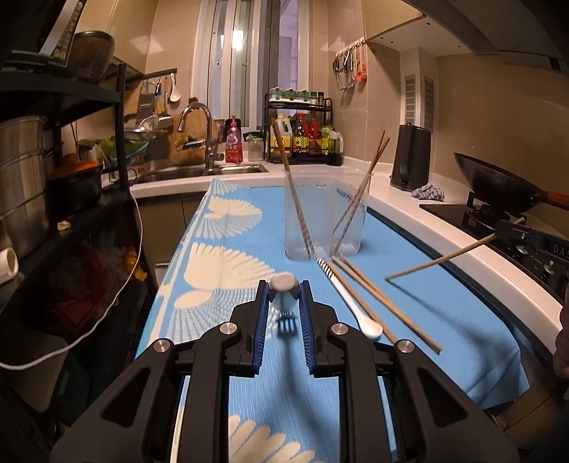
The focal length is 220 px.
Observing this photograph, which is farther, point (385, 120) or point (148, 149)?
point (148, 149)

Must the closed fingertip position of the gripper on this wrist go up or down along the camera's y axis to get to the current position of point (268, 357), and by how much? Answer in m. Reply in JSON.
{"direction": "down", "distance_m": 0.097}

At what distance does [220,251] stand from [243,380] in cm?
25.1

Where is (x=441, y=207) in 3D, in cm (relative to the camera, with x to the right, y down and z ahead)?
(45.3, -6.9, 51.4)

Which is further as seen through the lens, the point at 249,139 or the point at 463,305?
the point at 249,139

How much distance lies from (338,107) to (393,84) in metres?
0.374

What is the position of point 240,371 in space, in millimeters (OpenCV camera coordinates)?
(-15, 49, 64)

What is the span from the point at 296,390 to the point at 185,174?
117.5cm

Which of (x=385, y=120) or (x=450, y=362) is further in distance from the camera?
(x=385, y=120)

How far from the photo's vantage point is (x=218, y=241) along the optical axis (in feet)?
1.380

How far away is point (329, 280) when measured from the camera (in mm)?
330

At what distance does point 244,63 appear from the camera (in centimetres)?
113.3

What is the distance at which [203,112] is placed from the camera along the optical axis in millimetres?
1038

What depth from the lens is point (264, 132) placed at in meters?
1.223

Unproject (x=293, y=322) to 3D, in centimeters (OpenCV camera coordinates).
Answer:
(1.1, 11.1, 25.2)

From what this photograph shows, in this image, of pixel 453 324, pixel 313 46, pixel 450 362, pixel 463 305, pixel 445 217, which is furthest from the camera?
pixel 313 46

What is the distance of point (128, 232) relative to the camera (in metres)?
0.712

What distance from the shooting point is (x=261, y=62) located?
113.1cm

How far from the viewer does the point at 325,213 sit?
1.180 ft

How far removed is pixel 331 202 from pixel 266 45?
1419mm

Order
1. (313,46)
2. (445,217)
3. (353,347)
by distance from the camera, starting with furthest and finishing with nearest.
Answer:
(313,46) > (445,217) > (353,347)

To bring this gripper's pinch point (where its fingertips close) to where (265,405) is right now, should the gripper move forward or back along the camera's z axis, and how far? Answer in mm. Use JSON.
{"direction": "forward", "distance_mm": 20}

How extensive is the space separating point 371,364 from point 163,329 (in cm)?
23.7

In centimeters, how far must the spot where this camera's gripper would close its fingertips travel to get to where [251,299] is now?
17.3

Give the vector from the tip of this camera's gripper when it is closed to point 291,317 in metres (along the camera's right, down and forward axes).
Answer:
(0.008, 0.073, 0.128)

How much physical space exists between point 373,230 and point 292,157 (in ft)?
2.693

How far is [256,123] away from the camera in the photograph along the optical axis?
1.295 metres
